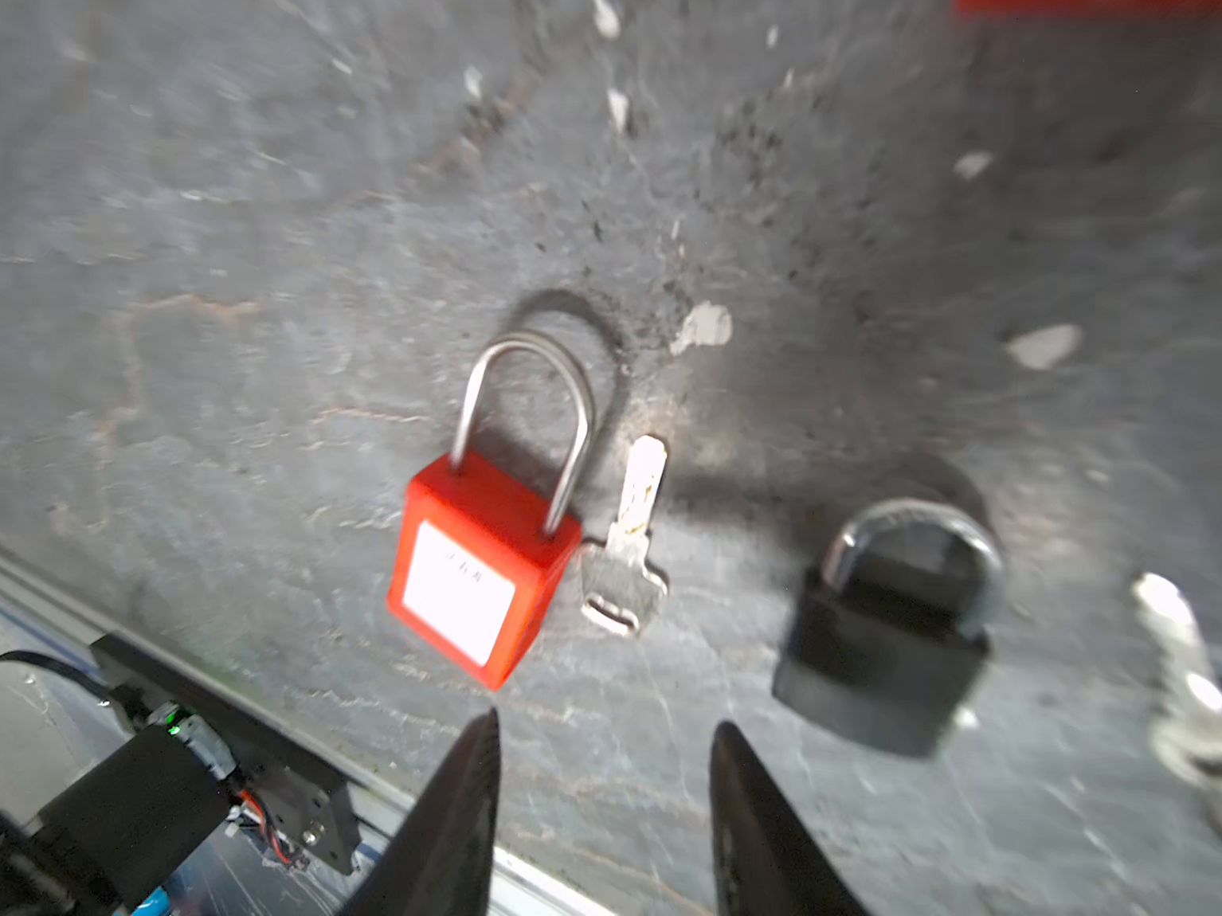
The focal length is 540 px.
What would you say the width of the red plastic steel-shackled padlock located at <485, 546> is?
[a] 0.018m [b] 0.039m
b
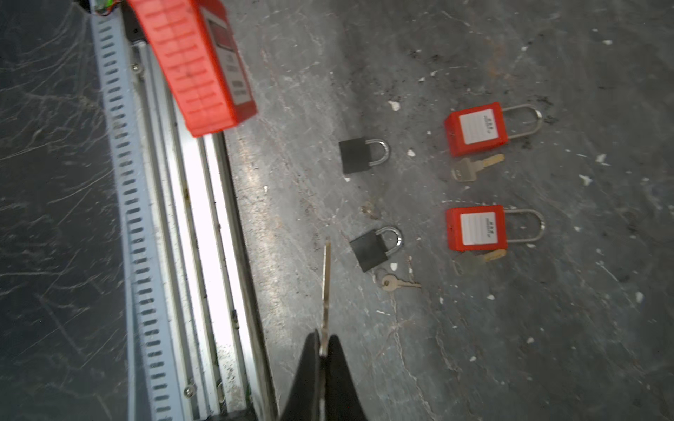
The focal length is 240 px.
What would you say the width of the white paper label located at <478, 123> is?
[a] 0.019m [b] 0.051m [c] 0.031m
c
